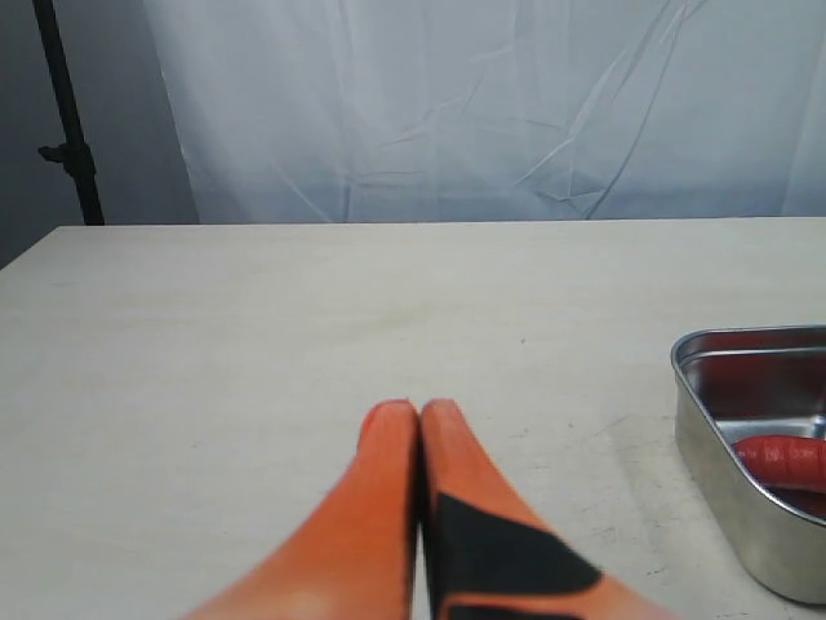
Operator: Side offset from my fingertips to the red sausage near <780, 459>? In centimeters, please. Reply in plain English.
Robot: The lateral offset of the red sausage near <780, 459> from the gripper fingertips is 19.7 centimeters to the right.
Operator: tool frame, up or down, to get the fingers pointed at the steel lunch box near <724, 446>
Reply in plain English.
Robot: In the end effector's frame, pointing straight at the steel lunch box near <724, 446> requires the gripper to move down.
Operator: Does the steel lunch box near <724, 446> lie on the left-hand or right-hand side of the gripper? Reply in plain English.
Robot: To center on the steel lunch box near <724, 446>, the arm must translate right.
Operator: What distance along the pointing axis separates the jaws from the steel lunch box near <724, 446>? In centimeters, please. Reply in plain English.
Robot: The fingertips would draw level with the steel lunch box near <724, 446> after a forward move of 14.7 centimeters.
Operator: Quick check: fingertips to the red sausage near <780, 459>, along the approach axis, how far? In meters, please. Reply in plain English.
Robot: For the fingertips to be even with the red sausage near <780, 459>, the arm must advance 0.190 meters.
